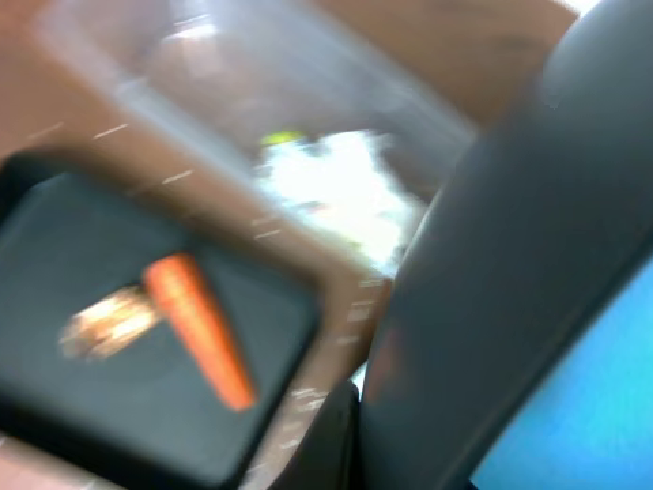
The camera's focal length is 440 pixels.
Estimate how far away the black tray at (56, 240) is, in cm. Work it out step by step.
Actual size: about 19.6 cm
Edge pixels: (46, 449), (162, 217)
Apparent size = sqrt((162 - 46)^2 + (449 - 217)^2) = 259 px
Depth = focal length * actual size / apparent size = 440 * 19.6 / 259 = 33.3 cm
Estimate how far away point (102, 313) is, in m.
0.35
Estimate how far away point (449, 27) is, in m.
0.48
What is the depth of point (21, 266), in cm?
34.6
